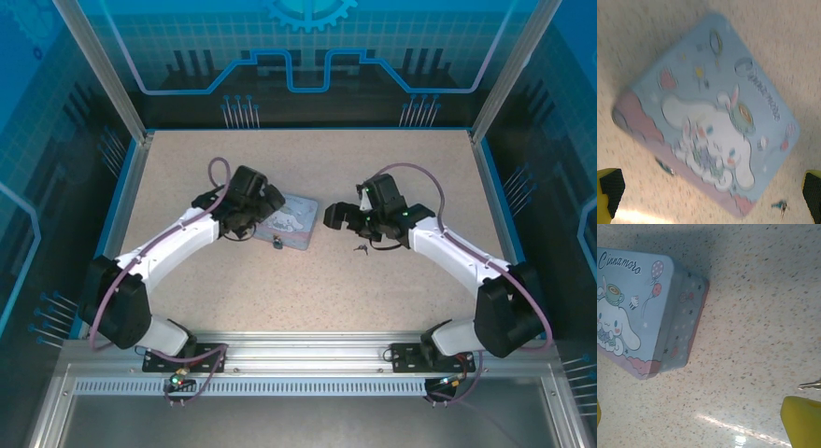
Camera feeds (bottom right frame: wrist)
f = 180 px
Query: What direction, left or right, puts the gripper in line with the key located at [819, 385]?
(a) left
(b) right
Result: b
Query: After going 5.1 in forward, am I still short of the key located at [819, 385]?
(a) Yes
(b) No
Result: b
